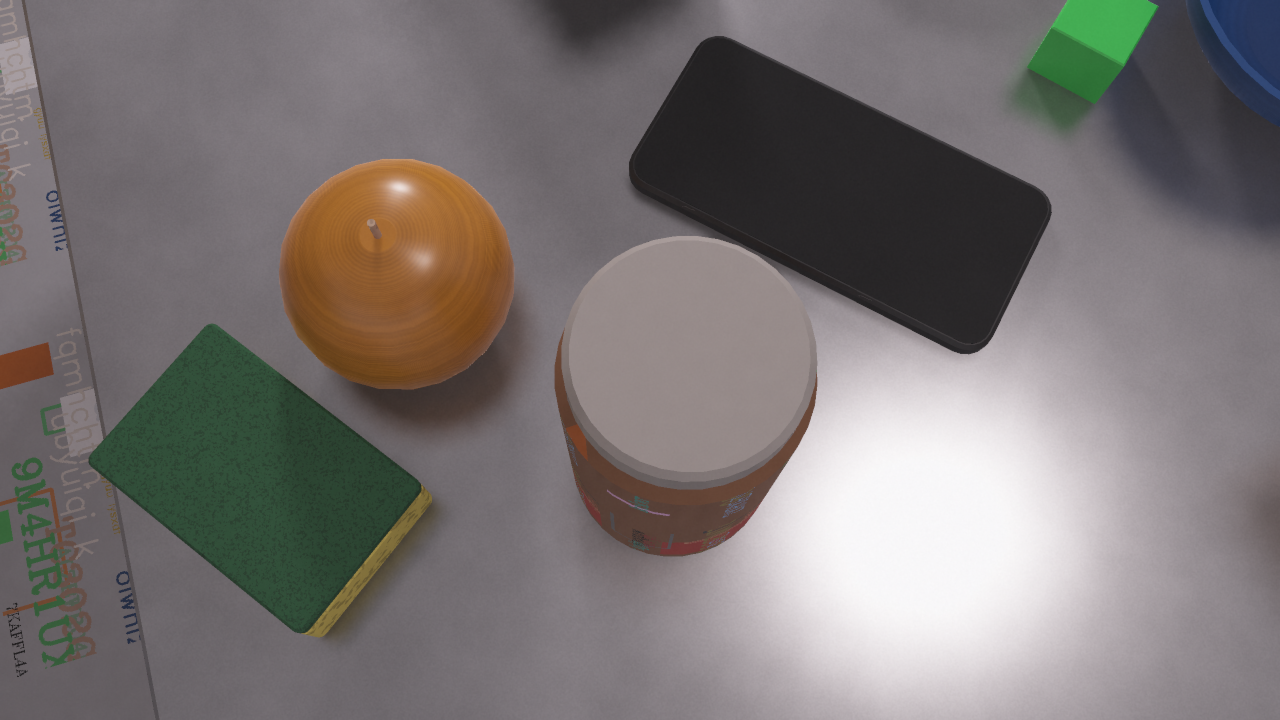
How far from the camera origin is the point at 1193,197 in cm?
45.8

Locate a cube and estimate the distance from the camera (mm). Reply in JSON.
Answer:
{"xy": [1091, 43], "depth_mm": 442}

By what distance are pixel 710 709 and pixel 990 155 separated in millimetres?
232

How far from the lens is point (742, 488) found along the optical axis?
1.008 ft

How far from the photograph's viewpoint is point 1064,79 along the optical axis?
1.526ft

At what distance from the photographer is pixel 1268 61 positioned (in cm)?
47.0

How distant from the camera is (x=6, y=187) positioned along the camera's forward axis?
121.0cm

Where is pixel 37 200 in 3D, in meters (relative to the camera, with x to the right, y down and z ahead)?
(-0.603, -0.160, 1.206)

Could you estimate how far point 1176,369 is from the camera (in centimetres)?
43.9

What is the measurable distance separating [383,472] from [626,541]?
8.4 centimetres

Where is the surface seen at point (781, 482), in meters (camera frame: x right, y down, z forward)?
(0.050, 0.043, 0.426)

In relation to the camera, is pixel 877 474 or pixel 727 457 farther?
pixel 877 474

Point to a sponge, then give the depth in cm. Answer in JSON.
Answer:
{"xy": [261, 481], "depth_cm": 39.5}

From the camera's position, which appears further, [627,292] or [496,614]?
[496,614]

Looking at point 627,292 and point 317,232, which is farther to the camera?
point 317,232

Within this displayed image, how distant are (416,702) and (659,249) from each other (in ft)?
0.628

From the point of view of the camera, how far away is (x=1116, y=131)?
465mm

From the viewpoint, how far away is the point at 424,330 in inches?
14.89

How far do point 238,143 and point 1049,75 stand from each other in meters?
0.314
